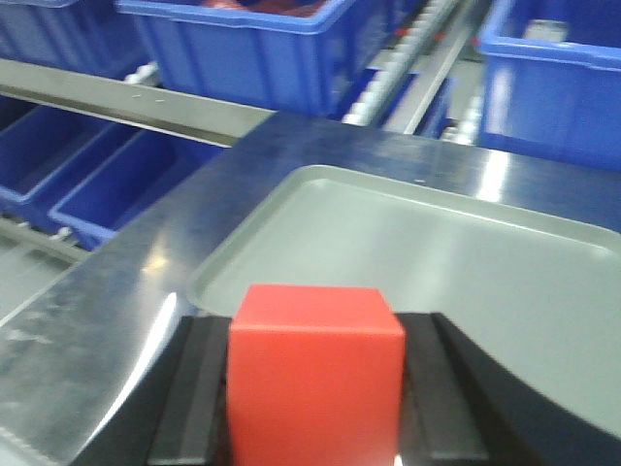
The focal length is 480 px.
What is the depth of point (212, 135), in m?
0.884
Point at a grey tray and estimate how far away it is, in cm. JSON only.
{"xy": [466, 252], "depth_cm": 45.4}
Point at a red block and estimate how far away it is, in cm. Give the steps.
Position in the image: (312, 373)
Opposite edges: (226, 375), (404, 375)
Apparent size = 404 - 226 = 178 px
Actual size ≈ 3.0 cm
Depth = focal length × actual size / apparent size = 480 × 3.0 / 178 = 8.1 cm
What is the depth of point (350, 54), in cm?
77.8
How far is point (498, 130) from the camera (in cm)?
64.9
